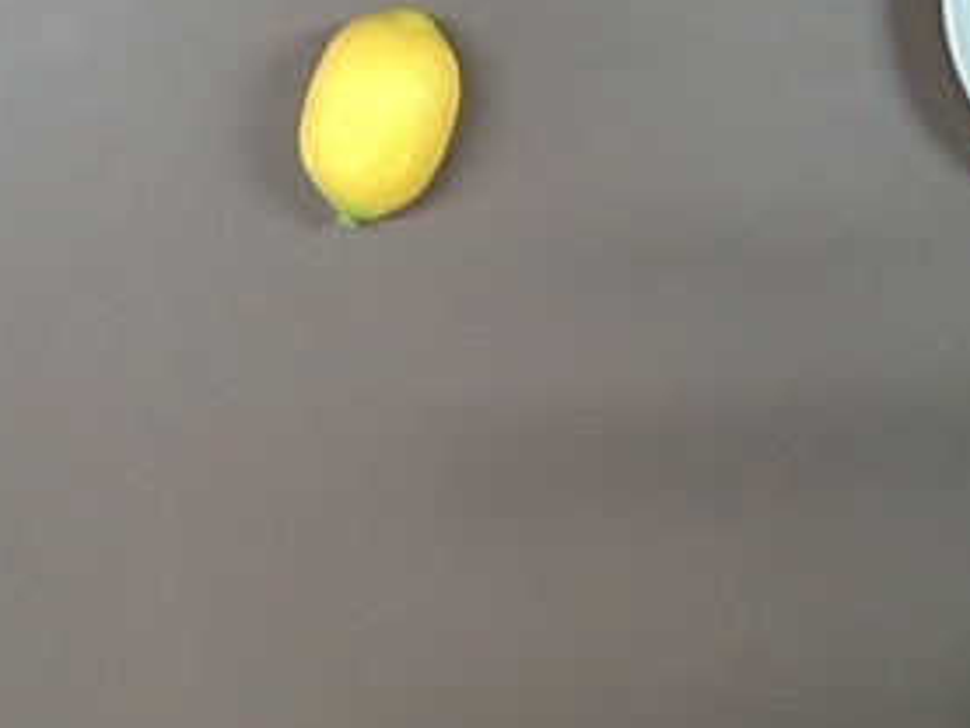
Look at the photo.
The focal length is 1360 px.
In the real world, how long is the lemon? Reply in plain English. 91 mm end to end.
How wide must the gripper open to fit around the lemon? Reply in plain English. 59 mm, roughly.
